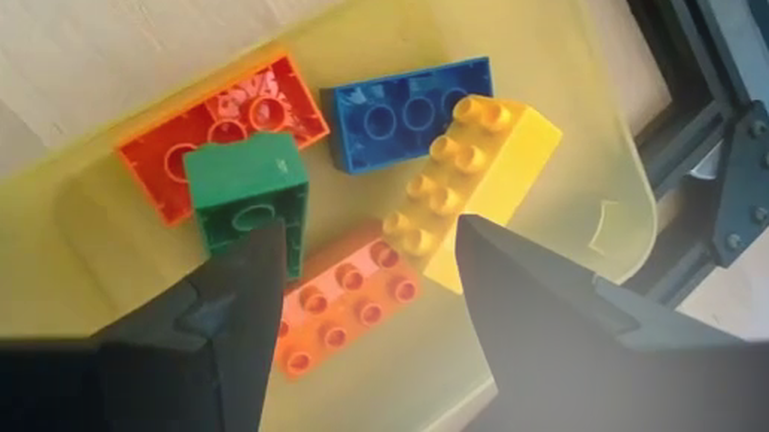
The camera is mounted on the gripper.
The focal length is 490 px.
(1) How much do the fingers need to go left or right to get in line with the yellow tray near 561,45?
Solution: My estimate is 2.7 inches to the right.
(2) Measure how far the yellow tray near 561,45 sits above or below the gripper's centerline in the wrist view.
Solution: Moving 1.4 inches up aligns it.
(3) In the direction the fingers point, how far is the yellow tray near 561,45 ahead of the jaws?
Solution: I'd say 2.7 inches.
